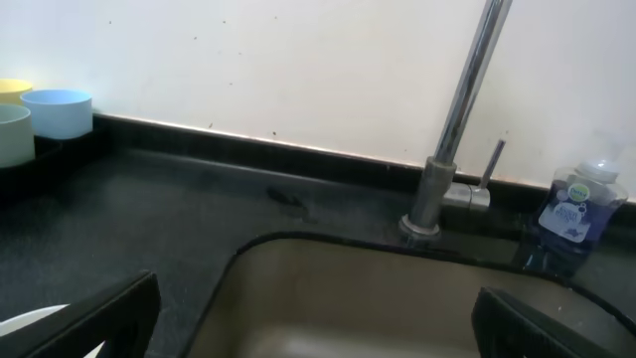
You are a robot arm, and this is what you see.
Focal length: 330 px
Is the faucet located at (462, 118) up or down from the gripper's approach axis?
Down
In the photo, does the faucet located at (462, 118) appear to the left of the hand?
No
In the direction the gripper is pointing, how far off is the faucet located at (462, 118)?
290 mm
